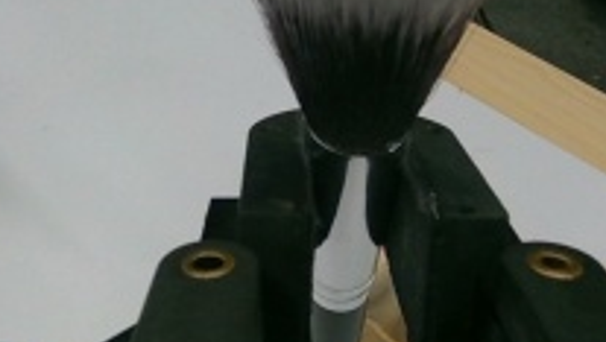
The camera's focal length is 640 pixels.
Does the spot at column 65, row 118 lie farther from the camera than the spot at column 592, row 282? True or false?
true
Camera distance of the spot at column 80, row 200, in m? Tell me briefly.
Maybe 0.356 m.
Range to the spot at column 592, row 229, in m? Tell me briefly.
The spot at column 592, row 229 sits about 0.358 m away.
I'd like the distance from the camera to the spot at column 153, row 197. Answer in m. Tell me briefly.
It's 0.360 m away.
What's the camera's distance to the spot at column 273, row 211, in m? Tell me briefly.
I'd estimate 0.074 m.
distance the spot at column 592, row 282 and the spot at column 572, row 302
Answer in m. Tell me briefly.
Looks like 0.005 m.
Give the depth of the spot at column 572, row 302 relative to the camera. Answer in m. Tell me briefly.
The depth is 0.063 m.
